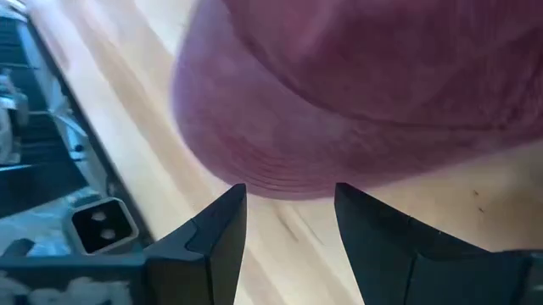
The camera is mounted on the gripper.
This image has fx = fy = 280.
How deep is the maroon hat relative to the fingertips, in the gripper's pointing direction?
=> approx. 2.4 cm
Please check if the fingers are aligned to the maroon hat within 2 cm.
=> nope
